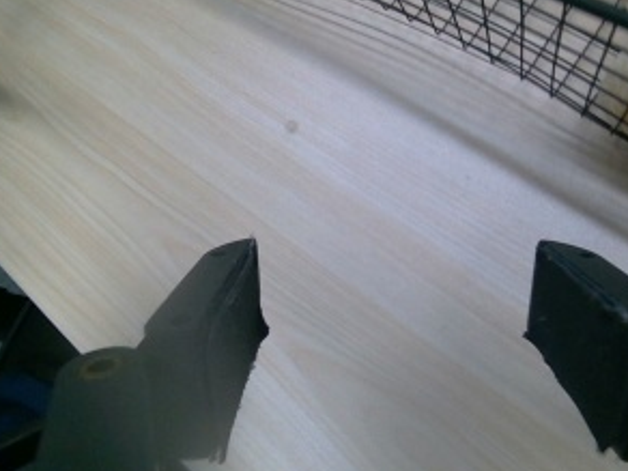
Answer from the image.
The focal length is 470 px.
> The spot at column 343, row 46 from the spot at column 478, row 67, distance (millimetres)? Tell me briefly.
Around 62 mm.
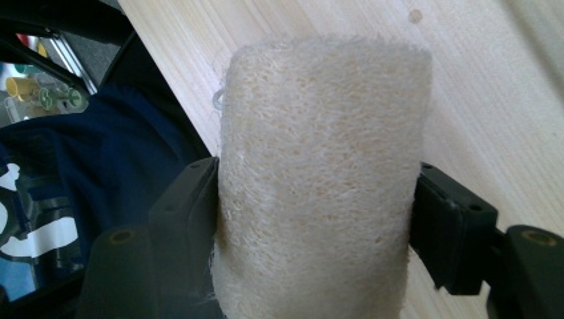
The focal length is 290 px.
> The spot at column 503, row 286 from the spot at column 246, row 85, distance (millimetres)? Tell me briefly.
Around 74 mm.
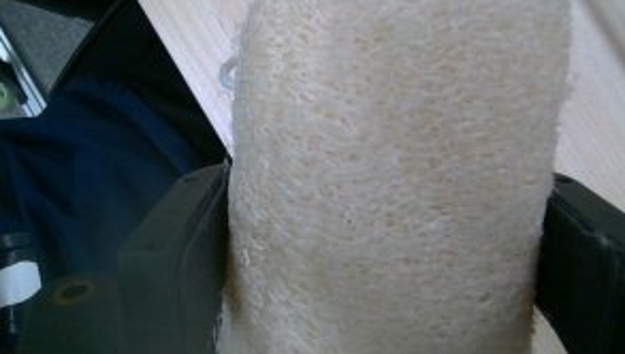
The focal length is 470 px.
> The spot at column 263, row 203 from the spot at column 257, row 244, distance (millimetres)? Tell me briefly.
Around 8 mm.
